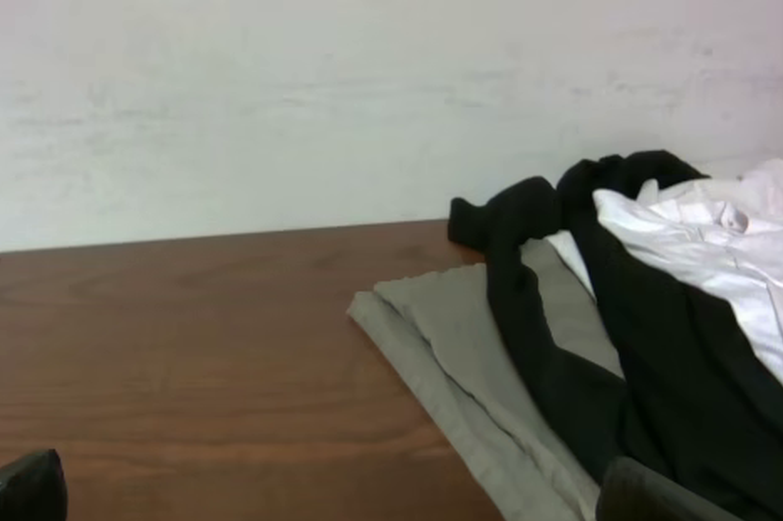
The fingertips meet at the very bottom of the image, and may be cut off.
[request] Am I, at my fingertips, closer than 16 cm to the cloth at 425,319?
[reply] No
[request] can u tell if the dark garment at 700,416 is left or right of gripper
[reply] Right
[request] Along the tool's pointing axis, how far past the tip is the dark garment? No need to be exact.
[reply] 18 cm
